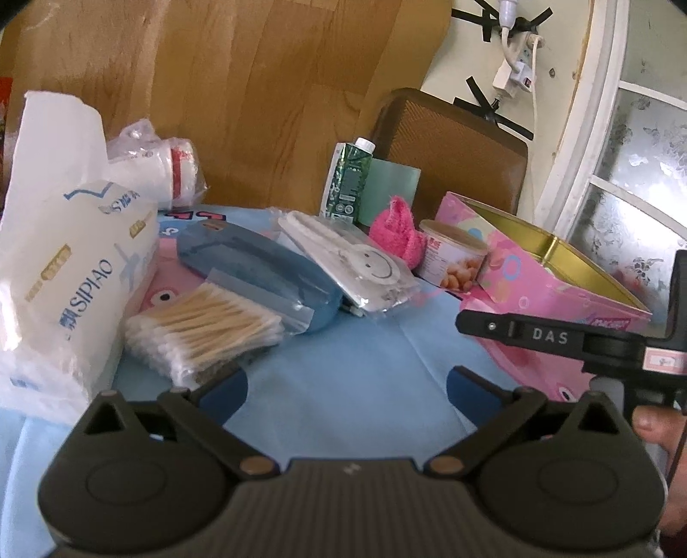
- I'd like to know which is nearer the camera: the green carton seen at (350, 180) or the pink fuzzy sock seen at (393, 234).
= pink fuzzy sock
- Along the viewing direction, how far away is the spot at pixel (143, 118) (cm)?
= 32.9
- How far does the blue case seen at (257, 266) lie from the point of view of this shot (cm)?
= 21.5
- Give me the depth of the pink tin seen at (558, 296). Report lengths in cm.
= 26.7
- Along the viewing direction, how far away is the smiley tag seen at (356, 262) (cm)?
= 22.4
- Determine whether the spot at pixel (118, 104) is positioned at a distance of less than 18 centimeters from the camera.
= No.
